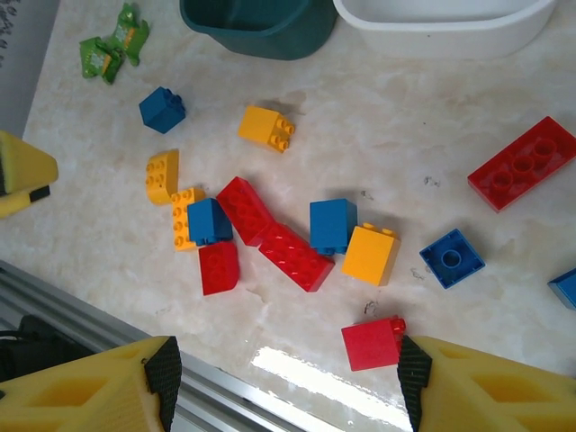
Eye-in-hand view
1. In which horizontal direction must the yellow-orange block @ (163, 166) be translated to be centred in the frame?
right
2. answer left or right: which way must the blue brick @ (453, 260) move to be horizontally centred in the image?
left
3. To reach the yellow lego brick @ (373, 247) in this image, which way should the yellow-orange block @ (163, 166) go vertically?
down
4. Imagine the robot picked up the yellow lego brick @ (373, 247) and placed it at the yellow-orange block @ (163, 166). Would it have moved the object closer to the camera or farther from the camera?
farther
